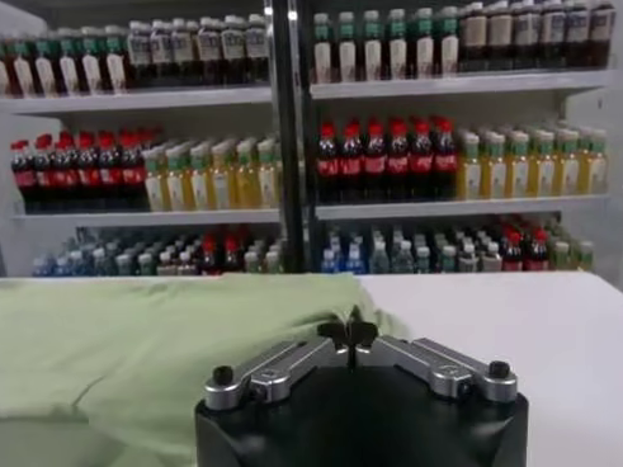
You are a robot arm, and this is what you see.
Q1. Measure pixel (x=312, y=89) to pixel (x=581, y=262), straight line. Report lengths in metres. Return JSON.
A1. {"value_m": 1.00}

Q2. Between pixel (x=199, y=156) and pixel (x=561, y=221), what's the distance (metres)? Return JSON.
A2. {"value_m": 1.33}

Q3. Next: pixel (x=312, y=89) or pixel (x=610, y=413), which is closer to the camera? Return JSON.
A3. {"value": "pixel (x=610, y=413)"}

Q4. How far is pixel (x=581, y=262) from where the picture was taken (metres)? Return JSON.
A4. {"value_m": 1.28}

Q5. quick q: pixel (x=589, y=28) under 0.6 metres from the cam? Return JSON.
A5. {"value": false}

Q6. For my depth test, please say which of pixel (x=605, y=395) and pixel (x=561, y=221) is the farther object. Return JSON.
A6. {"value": "pixel (x=561, y=221)"}

